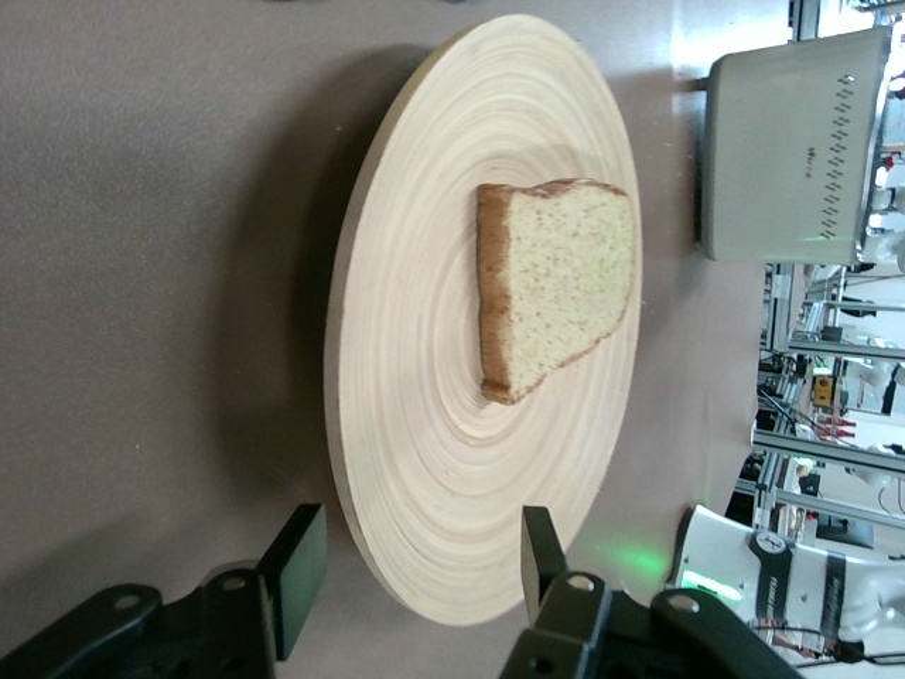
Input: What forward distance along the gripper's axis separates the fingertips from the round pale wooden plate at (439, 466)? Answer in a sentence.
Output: Projected onto the approach axis, the distance from the fingertips to the round pale wooden plate at (439, 466) comes to 4 in.
